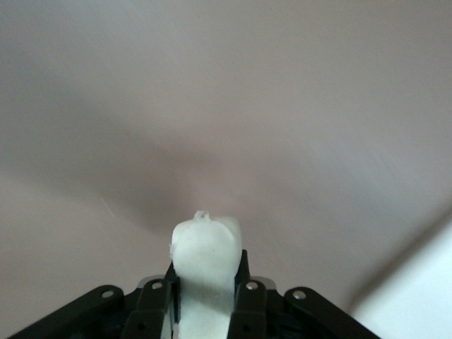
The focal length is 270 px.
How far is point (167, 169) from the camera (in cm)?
20.2
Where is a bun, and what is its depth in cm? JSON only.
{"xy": [205, 260], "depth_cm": 12.8}
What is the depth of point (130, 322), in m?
0.089
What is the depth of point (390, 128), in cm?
19.9
